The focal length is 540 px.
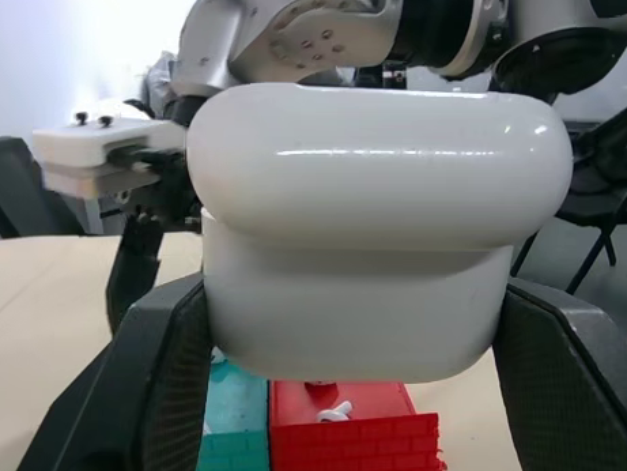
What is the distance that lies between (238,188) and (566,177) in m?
0.046

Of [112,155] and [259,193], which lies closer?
[259,193]

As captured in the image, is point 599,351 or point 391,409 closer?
point 599,351

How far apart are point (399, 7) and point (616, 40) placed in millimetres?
109

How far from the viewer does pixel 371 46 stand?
28.0 cm

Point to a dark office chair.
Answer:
(10,180)

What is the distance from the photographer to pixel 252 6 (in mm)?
270

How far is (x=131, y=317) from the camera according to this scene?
77 millimetres

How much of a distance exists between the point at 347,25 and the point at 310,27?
18mm

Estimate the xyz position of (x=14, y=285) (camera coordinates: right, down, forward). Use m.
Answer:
(-0.307, 0.051, 0.545)

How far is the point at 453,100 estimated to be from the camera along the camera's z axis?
0.079m

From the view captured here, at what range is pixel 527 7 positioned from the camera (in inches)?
10.78

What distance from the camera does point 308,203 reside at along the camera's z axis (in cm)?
7.3

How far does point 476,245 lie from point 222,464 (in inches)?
7.72

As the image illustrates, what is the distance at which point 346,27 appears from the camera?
26.7cm

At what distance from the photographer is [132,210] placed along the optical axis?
25.5 cm

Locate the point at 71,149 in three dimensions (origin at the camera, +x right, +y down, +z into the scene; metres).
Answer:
(-0.093, -0.033, 0.206)
